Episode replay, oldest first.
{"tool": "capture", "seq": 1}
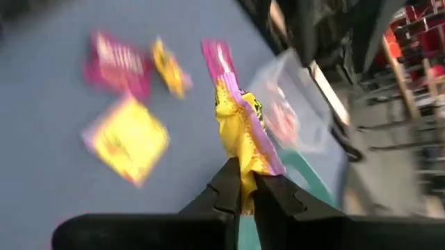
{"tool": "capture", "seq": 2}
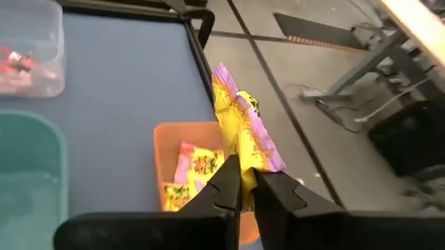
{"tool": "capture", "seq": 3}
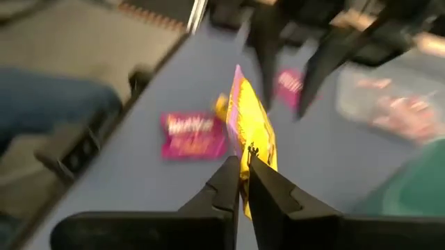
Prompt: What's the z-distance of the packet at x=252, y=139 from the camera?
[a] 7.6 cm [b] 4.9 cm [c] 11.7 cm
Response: c

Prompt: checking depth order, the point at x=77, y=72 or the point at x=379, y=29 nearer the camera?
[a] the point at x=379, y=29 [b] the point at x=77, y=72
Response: a

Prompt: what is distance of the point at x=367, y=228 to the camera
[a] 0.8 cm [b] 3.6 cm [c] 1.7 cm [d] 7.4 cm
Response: b

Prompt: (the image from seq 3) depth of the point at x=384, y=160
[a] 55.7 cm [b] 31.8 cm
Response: b

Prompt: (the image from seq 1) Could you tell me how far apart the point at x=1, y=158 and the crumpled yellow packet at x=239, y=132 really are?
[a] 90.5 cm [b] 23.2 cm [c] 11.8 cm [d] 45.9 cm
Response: b

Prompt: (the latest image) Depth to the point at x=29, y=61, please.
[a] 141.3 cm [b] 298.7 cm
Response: a

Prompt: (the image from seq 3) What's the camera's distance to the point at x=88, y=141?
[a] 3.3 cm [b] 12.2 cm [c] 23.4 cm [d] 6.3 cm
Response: c

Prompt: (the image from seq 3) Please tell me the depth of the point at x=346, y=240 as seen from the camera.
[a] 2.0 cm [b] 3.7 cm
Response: b

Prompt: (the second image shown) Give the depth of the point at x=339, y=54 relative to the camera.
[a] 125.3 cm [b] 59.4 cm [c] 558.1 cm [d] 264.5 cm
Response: d

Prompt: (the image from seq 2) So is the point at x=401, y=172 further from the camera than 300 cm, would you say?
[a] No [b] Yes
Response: a

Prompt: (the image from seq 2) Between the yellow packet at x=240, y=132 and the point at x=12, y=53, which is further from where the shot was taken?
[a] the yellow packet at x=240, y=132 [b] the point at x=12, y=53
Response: b

